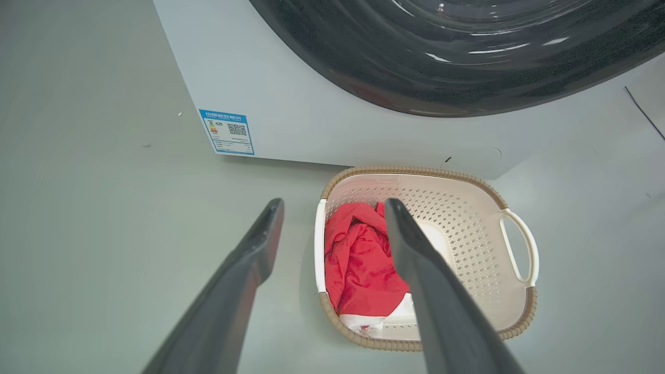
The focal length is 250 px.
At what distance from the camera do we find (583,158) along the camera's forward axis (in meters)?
0.756

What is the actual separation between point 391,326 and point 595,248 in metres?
0.608

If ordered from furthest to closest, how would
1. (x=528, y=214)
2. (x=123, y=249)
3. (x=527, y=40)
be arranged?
(x=528, y=214)
(x=123, y=249)
(x=527, y=40)

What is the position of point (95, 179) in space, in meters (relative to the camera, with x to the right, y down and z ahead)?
(-0.438, -0.034, 0.447)

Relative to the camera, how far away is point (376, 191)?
1.394ft

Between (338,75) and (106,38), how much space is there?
72.6 cm

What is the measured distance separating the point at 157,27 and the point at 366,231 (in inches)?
30.44

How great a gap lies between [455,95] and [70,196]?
2.095 ft

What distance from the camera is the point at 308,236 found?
47.2cm

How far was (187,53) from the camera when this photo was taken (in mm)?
309

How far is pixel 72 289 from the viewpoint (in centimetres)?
36.1

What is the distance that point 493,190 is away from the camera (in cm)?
39.8

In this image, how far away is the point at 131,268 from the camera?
1.286 feet

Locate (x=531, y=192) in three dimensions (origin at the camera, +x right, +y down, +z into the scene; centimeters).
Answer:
(51.2, -1.6, 64.0)

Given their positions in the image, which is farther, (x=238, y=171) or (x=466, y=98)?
(x=238, y=171)

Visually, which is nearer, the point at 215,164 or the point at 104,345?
the point at 104,345

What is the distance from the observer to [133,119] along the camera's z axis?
1.693 feet

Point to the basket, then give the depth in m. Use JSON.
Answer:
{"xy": [415, 170], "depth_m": 0.393}
